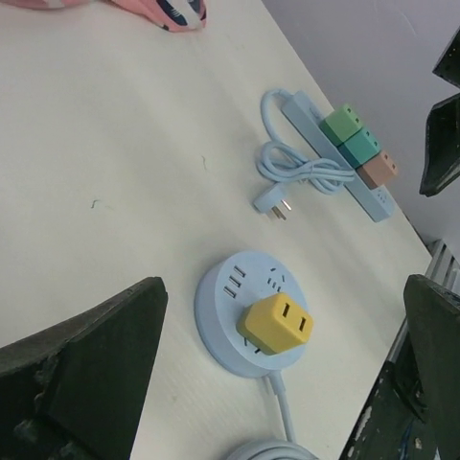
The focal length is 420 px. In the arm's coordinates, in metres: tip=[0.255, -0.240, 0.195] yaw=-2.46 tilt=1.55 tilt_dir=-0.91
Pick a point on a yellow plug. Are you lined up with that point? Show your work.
Yellow plug: pixel (276, 323)
Spot straight below the gripper: (93, 398)
Gap right in the image ≈ 0.094 m
Gap up in the image ≈ 0.055 m
Image right, in the arm's axes = (cos(yaw), sin(yaw)) = (cos(-2.46), sin(-2.46)) = (-0.777, -0.630)
Image up, in the arm's axes = (-sin(yaw), cos(yaw)) = (0.630, -0.777)
Move = gap right × image right + gap up × image up = 0.094 × (-0.777, -0.630) + 0.055 × (0.630, -0.777) = (-0.038, -0.102) m
Goal = tip + move = (0.255, -0.240) + (-0.038, -0.102) = (0.217, -0.342) m
Distance to move = √((-0.038)² + (-0.102)²) = 0.109 m
Lined up (within 0.02 m)? 0.109 ≥ 0.02, so no
